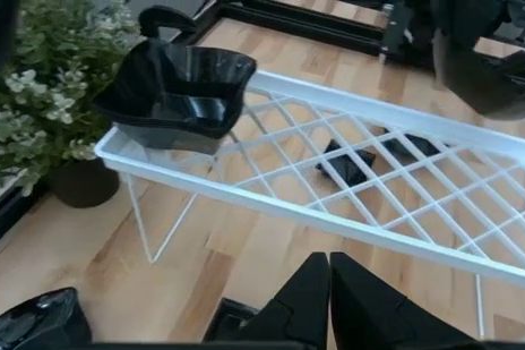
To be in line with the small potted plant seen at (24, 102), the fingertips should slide 20 centimeters to the left.
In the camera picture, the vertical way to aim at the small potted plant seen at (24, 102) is up.
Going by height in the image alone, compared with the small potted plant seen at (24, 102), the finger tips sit lower.
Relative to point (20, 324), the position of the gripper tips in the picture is higher.
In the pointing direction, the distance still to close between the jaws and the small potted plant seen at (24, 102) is 16 centimeters.
